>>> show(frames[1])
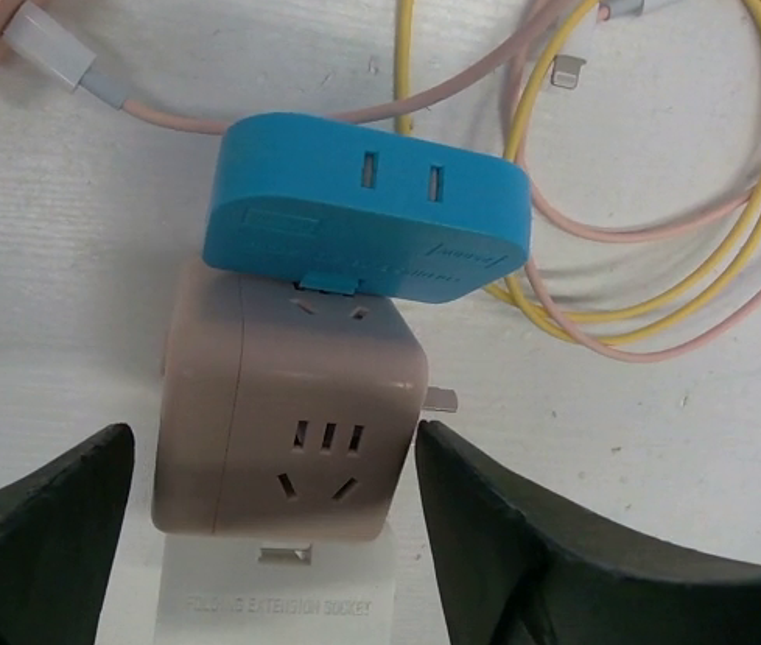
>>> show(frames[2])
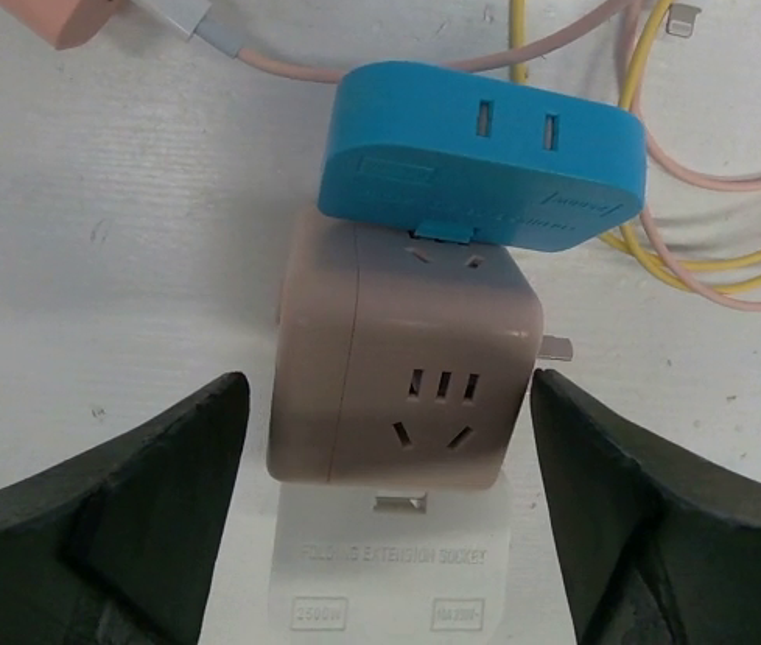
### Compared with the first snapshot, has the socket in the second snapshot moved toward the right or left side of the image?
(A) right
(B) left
(A) right

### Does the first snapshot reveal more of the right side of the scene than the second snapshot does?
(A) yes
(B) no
(A) yes

